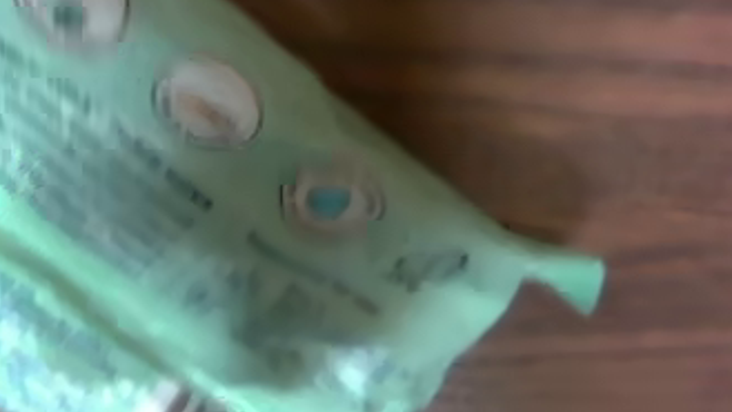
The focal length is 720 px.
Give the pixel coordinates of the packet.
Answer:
(63,172)

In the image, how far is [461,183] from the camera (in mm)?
113

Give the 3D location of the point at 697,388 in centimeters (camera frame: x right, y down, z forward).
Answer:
(5.5, 3.1, 13.2)

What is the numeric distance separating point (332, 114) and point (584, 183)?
0.136 ft

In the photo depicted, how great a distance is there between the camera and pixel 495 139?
110 mm

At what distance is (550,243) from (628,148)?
0.018m

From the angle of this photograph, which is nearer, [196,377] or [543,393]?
[196,377]

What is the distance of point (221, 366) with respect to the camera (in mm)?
101

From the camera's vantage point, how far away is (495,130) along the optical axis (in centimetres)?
11.0

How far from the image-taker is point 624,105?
0.358 ft

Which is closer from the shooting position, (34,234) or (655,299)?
(34,234)

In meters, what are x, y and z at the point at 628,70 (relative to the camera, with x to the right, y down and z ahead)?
(0.036, -0.019, 0.107)

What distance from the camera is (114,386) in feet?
0.322

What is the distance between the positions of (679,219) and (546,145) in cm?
2.4

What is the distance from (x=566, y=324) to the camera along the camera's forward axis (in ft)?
0.409

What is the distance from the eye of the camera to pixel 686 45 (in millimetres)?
106

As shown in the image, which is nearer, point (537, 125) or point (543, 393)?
point (537, 125)
